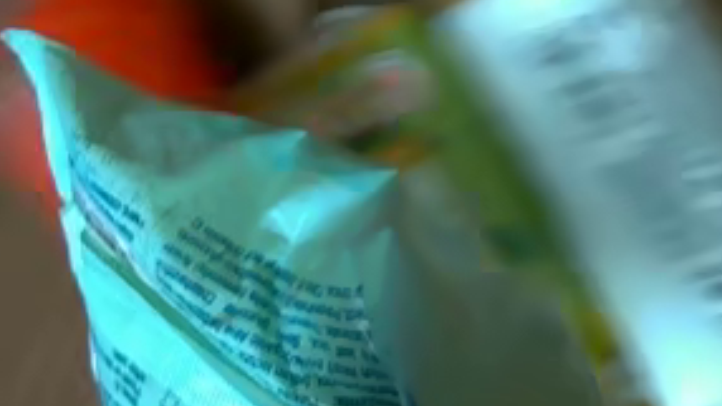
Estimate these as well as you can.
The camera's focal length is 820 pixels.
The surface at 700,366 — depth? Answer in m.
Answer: I'd say 0.182 m.
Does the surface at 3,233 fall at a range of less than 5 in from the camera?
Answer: No
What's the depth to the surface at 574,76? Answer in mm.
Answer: Roughly 162 mm.
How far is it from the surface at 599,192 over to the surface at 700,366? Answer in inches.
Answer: Just about 2.0 in.
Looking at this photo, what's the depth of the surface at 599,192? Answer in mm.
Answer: The camera is 169 mm from the surface at 599,192.
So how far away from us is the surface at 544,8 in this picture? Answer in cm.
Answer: Somewhere near 15.9 cm.
